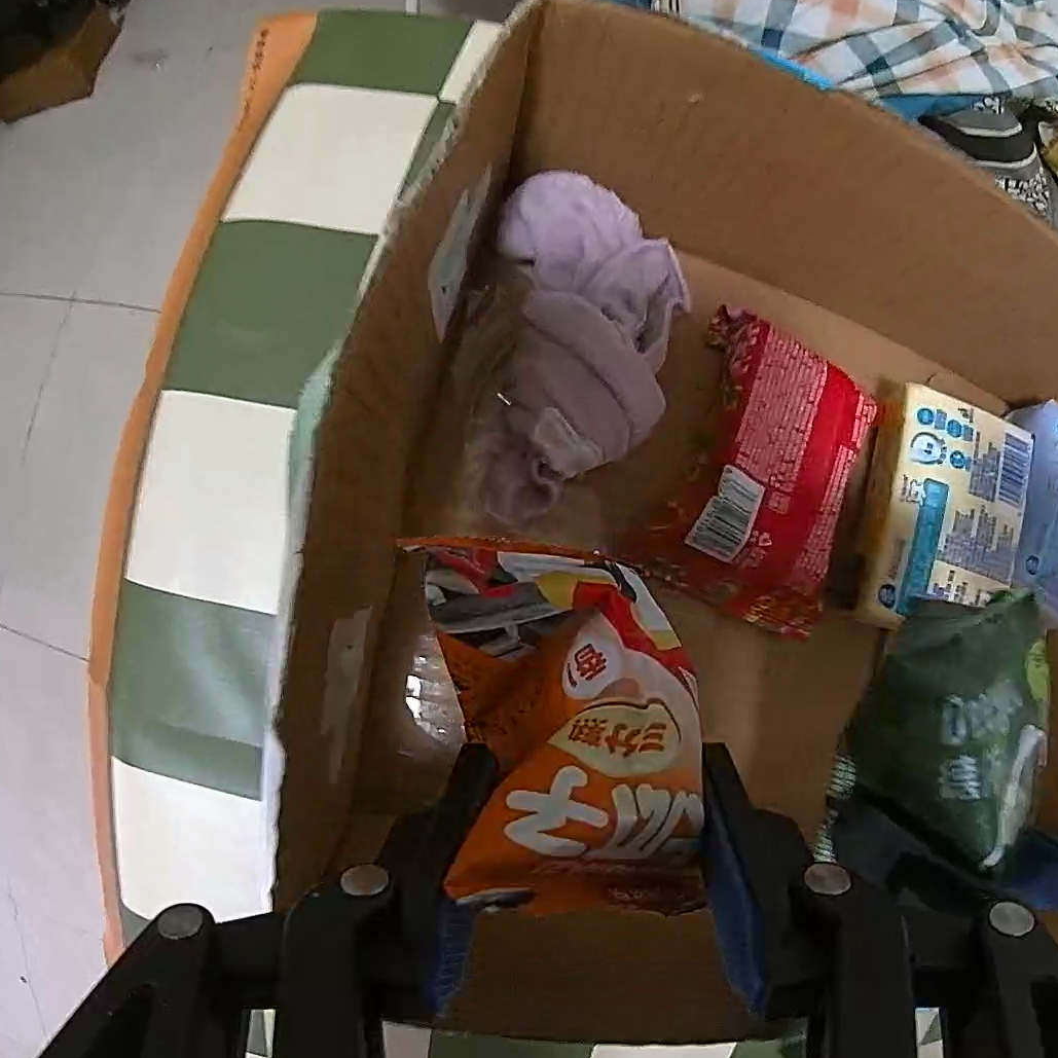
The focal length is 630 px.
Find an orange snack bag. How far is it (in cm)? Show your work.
Position in the image: (570, 667)
Endpoints: (545, 553), (584, 908)
Size in pixels = √((584 − 545)² + (908 − 553)²) = 357 px
Physical size ≈ 6.0 cm
Distance = focal length × physical size ÷ size in pixels = 630 × 6.0 ÷ 357 = 10.6 cm
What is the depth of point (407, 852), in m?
0.085
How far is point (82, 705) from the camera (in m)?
0.794
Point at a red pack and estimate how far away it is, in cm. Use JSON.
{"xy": [746, 538], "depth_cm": 20.0}
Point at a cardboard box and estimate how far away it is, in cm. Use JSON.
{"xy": [809, 208], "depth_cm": 17.3}
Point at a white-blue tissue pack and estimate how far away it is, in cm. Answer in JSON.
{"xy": [1055, 542], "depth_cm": 21.7}
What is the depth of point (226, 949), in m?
0.065
